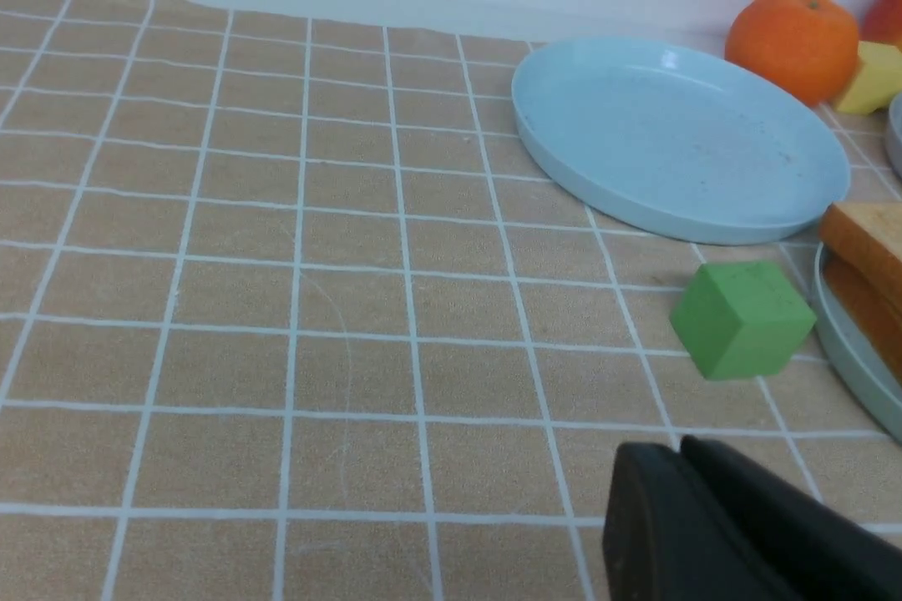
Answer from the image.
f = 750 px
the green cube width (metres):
0.047
